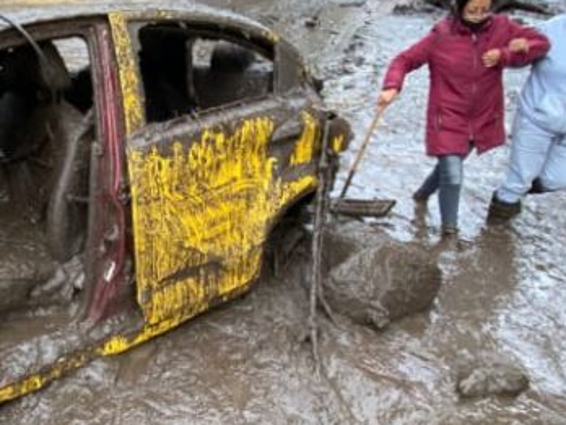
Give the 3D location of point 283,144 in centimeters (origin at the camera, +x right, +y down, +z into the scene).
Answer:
(-1, -33, 311)

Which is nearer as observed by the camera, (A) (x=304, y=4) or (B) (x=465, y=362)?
(B) (x=465, y=362)

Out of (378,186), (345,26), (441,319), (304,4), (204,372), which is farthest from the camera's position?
(304,4)

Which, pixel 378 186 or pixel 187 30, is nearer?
pixel 187 30

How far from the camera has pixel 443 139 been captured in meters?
4.37

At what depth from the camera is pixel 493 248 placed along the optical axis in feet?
15.4

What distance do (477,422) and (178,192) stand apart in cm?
171

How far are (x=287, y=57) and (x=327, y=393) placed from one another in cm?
167

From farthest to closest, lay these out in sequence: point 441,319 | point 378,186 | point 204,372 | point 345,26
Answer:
1. point 345,26
2. point 378,186
3. point 441,319
4. point 204,372

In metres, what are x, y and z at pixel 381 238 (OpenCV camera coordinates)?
(0.55, 0.16, 3.87)

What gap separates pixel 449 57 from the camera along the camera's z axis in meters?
4.20

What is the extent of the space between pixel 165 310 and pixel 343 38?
31.6 ft

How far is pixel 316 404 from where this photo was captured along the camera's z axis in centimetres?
294

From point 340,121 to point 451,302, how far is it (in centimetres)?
133

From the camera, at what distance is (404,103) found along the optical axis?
306 inches

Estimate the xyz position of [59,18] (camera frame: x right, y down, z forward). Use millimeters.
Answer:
(-835, -729, 2259)

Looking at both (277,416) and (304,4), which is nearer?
(277,416)

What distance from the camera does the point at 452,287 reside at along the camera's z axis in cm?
415

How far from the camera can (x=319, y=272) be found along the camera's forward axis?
3600 mm

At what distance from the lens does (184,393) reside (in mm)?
2832

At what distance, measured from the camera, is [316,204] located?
3.51 metres

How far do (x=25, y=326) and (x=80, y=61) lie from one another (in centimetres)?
203

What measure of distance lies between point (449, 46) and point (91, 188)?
265 cm
